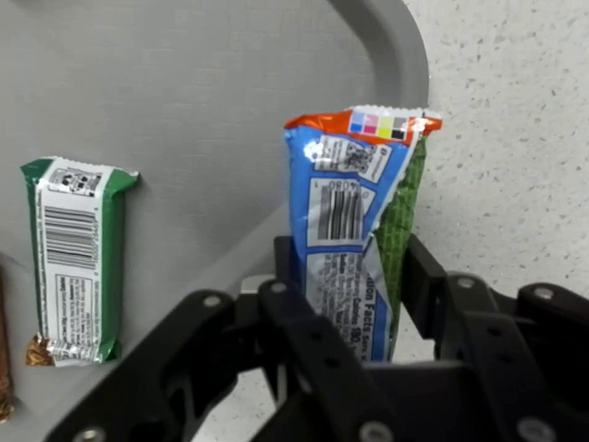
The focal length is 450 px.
Operator: Work out which of the green-and-white bar located at [76, 258] and the blue-and-green wrapped bar located at [341, 203] is closer to the camera.
Robot: the blue-and-green wrapped bar
Operator: Range to the spot at [475, 152], in centimeters?
Robot: 22.5 centimetres
Operator: Ranking the spot at [377, 347] and the spot at [302, 39] by distance from the camera, which comes out farther?
Robot: the spot at [302, 39]
Operator: how far is it the blue-and-green wrapped bar located at [341, 203] to the green-and-white bar located at [76, 258]
Measure in centimeters.
Robot: 15.0 centimetres
Operator: Is the spot at [525, 44] or the spot at [319, 220] the nearer one?
Robot: the spot at [319, 220]
Operator: I want to know how far the spot at [53, 310] is from the camera. Measure in centimeters.
Robot: 23.3 centimetres
Operator: Checking: how far is the spot at [525, 44] from the spot at [53, 310], in centimeters?
Robot: 26.5 centimetres
Operator: The spot at [0, 117] — depth, in centimeters?
Robot: 21.5 centimetres
